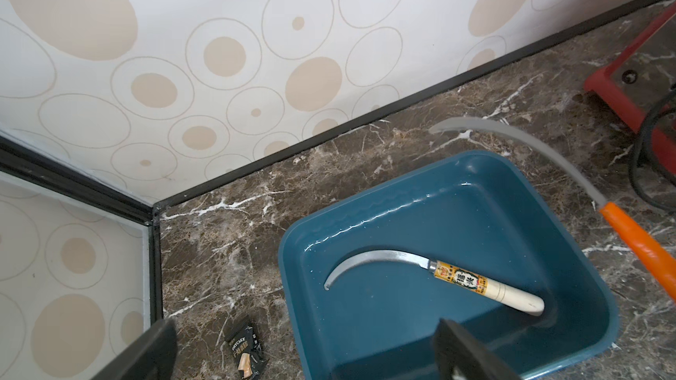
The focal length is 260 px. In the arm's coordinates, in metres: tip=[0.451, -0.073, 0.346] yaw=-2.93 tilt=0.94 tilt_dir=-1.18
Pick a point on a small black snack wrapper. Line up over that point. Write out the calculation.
Small black snack wrapper: at (251, 361)
Going straight down, the gripper lands at: (359, 324)
Gap right in the picture ≈ -0.158 m
Gap up in the picture ≈ -0.045 m
Picture right, in the arm's axes = (cos(yaw), sin(yaw)) = (cos(-2.93), sin(-2.93)) = (-0.978, -0.210)
Picture up, in the arm's axes = (-sin(yaw), cos(yaw)) = (0.210, -0.978)
Move = gap right × picture right + gap up × picture up = -0.158 × (-0.978, -0.210) + (-0.045) × (0.210, -0.978) = (0.145, 0.077) m
New position = tip + move = (0.451, -0.073) + (0.145, 0.077) = (0.596, 0.004) m
Length of the move = √(0.145² + 0.077²) = 0.164 m
Already lined up (within 0.02 m)? 0.164 ≥ 0.02, so no
